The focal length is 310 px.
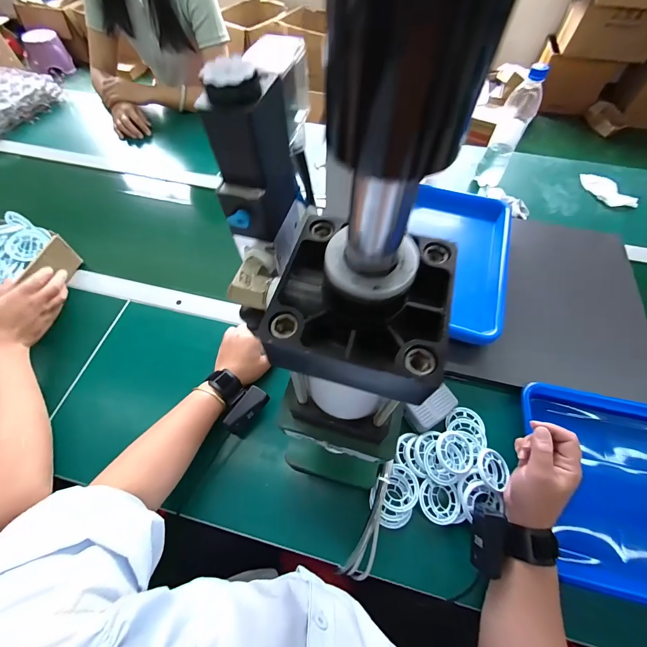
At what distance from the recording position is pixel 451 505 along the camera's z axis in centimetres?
42.4

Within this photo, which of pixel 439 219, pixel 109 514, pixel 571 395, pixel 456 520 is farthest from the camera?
pixel 439 219

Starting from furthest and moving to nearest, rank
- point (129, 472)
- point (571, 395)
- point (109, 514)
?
1. point (571, 395)
2. point (129, 472)
3. point (109, 514)

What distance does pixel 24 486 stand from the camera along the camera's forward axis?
0.403m

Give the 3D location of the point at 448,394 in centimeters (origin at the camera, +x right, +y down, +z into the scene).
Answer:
(19.6, 11.0, 48.3)

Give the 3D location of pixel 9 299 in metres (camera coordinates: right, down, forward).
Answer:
(-0.502, -0.038, 0.493)

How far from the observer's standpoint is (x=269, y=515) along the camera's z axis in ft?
1.425

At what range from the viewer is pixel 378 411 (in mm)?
211

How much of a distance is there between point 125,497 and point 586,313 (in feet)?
2.926

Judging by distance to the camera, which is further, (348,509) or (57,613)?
(348,509)

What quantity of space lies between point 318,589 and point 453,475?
235 millimetres

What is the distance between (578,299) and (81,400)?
1029mm

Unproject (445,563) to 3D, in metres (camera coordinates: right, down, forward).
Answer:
(0.158, 0.311, 0.400)

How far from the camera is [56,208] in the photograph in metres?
1.207

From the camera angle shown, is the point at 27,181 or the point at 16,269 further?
the point at 27,181

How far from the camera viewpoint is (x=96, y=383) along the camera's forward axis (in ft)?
1.806

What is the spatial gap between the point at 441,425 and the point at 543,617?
221 mm

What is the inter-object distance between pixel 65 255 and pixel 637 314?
111.0 centimetres

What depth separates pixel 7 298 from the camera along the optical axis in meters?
0.492

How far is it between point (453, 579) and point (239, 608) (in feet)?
0.965

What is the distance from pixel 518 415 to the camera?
0.494 metres

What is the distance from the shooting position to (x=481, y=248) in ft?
2.021

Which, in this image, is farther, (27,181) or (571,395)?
(27,181)
